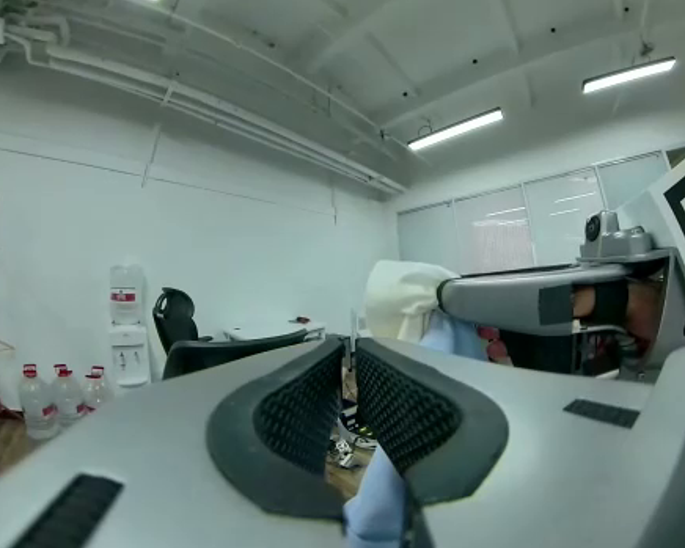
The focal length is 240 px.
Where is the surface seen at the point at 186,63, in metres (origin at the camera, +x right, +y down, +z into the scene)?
(-1.623, -2.028, 1.521)

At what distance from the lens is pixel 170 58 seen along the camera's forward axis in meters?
1.400

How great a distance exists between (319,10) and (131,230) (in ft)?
8.650

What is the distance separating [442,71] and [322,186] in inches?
87.42

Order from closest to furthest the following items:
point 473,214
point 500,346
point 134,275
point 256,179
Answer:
point 500,346, point 134,275, point 256,179, point 473,214

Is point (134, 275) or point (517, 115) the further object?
point (517, 115)

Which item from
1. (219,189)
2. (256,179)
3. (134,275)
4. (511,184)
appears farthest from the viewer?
(511,184)

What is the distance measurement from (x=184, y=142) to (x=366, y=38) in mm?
2167

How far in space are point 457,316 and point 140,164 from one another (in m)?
2.477

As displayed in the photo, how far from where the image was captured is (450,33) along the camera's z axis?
61.34 inches

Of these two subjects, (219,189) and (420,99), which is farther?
(420,99)

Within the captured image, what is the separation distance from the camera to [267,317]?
8.233 feet

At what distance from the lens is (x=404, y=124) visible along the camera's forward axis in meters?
3.115

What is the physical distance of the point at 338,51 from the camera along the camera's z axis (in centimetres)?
174.6

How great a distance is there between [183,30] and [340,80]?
190.6cm

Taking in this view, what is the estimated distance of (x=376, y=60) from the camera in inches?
79.81

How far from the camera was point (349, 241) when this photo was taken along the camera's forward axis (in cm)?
345.8

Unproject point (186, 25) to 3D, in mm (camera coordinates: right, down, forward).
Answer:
(-1447, -2117, 1142)

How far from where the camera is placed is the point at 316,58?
6.065ft

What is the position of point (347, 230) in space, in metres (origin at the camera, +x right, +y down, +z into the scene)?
(0.082, -0.647, 3.455)

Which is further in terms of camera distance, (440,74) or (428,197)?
(428,197)

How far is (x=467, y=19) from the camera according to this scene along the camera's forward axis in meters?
1.345

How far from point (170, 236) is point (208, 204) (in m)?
0.469
